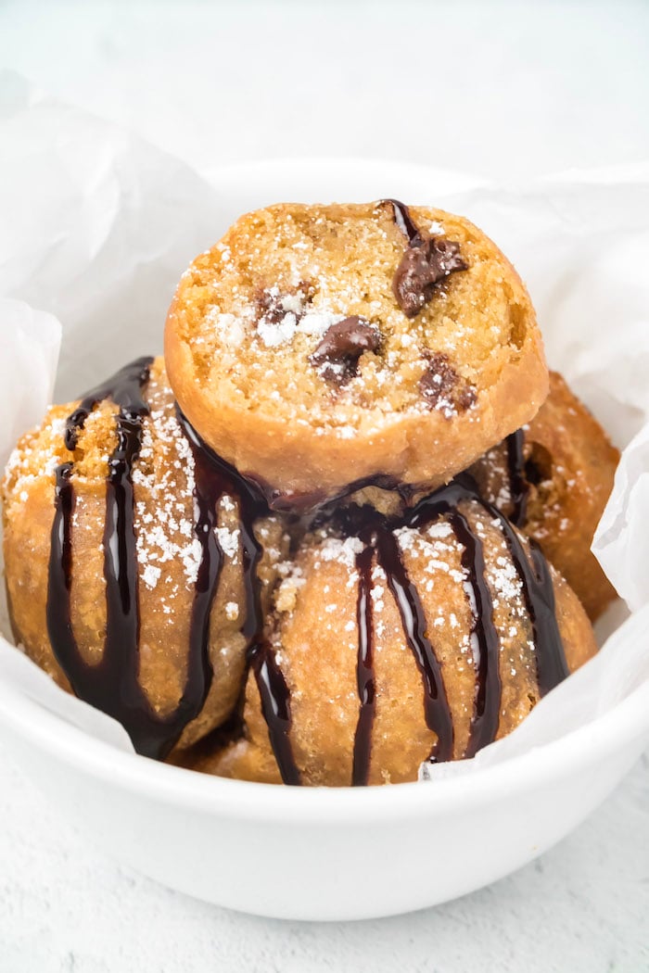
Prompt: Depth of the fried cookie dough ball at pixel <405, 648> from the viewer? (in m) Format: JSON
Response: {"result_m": 0.190}

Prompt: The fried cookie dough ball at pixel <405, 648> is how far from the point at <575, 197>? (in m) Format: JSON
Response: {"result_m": 0.080}

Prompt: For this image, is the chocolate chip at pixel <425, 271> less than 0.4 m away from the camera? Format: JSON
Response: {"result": true}

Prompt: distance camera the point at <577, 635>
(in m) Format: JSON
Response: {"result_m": 0.201}

